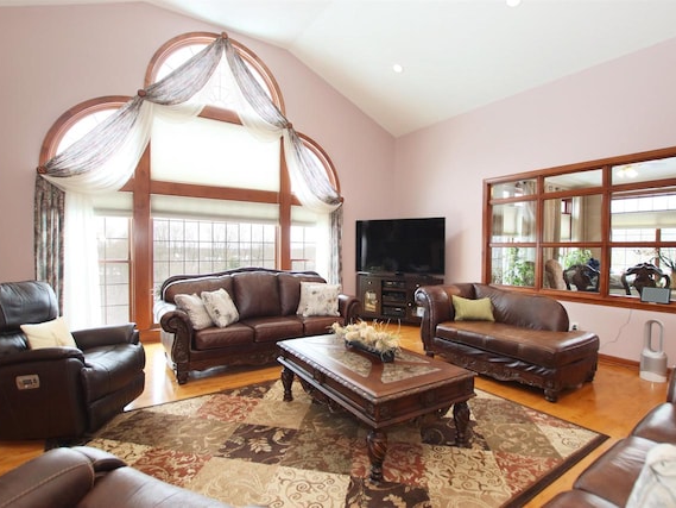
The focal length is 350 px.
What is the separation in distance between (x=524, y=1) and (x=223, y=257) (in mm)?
4902

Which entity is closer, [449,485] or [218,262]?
[449,485]

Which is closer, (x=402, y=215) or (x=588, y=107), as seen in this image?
(x=588, y=107)

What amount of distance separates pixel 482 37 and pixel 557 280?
324cm

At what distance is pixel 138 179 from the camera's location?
470cm

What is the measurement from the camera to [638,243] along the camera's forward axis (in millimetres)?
3971

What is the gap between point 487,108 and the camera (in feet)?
17.6

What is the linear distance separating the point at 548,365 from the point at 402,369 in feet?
5.09

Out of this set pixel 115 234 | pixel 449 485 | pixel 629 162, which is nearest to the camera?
pixel 449 485

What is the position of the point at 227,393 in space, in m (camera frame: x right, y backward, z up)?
(-1.00, -3.21, -1.26)

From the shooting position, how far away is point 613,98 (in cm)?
404

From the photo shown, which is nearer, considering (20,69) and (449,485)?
(449,485)

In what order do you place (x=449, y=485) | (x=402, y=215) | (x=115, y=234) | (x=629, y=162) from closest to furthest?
(x=449, y=485) < (x=629, y=162) < (x=115, y=234) < (x=402, y=215)

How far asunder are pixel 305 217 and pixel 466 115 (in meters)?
3.09

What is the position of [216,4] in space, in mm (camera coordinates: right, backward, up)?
(-1558, -4572, 3212)

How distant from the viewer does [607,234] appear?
418cm

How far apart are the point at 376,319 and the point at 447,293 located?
2.01 metres

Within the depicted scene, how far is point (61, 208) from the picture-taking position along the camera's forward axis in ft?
13.8

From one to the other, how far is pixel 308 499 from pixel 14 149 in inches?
187

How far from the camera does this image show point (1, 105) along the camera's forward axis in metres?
3.94

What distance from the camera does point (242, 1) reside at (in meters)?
4.51

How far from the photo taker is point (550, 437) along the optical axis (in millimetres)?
2490

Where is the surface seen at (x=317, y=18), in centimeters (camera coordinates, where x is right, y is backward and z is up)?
(-27, -483, 321)
